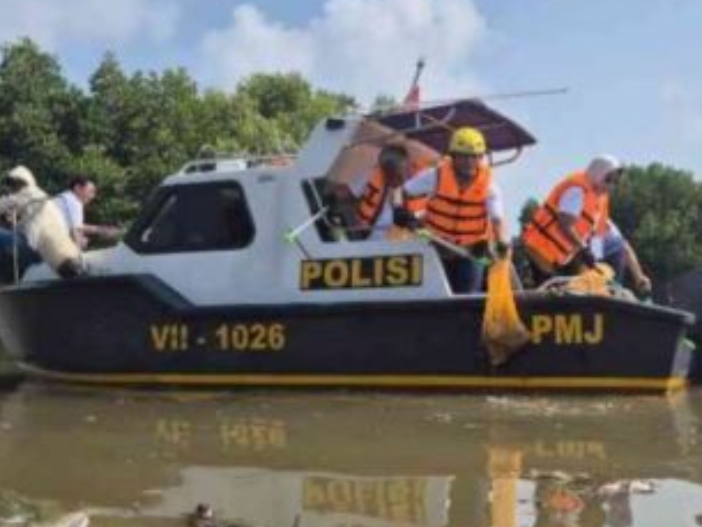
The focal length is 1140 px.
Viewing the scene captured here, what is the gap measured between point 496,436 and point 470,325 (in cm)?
247

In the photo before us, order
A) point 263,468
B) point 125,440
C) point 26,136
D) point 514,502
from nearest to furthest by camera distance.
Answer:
point 514,502 < point 263,468 < point 125,440 < point 26,136

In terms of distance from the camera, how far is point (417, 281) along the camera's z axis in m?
9.12

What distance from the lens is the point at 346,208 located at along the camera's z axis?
10.2 meters

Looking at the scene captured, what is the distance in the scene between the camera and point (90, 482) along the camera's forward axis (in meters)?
5.23

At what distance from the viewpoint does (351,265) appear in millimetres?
9389

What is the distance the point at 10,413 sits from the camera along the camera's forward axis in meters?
8.36

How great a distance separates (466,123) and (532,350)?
2678 mm

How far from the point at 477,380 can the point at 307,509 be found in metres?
4.53

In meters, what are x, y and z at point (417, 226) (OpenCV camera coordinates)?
(0.56, -0.31, 9.48)

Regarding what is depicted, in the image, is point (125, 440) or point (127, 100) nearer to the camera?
point (125, 440)

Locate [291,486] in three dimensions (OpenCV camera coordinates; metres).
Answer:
(-0.26, 0.99, 5.02)

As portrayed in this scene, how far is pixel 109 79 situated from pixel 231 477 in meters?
24.5

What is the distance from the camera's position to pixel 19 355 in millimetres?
11330

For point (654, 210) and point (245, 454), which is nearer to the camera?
point (245, 454)

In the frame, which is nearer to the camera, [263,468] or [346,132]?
[263,468]

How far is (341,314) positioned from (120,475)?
13.3 feet

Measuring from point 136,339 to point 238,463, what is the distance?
14.9 feet

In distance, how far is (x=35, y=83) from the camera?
2797 centimetres

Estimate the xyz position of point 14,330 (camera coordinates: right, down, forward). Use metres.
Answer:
(-3.22, 0.65, 11.13)

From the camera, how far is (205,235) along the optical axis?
33.1 ft

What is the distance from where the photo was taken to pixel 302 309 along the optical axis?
30.9 feet

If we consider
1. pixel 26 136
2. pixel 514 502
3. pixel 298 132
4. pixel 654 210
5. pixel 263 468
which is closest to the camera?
pixel 514 502
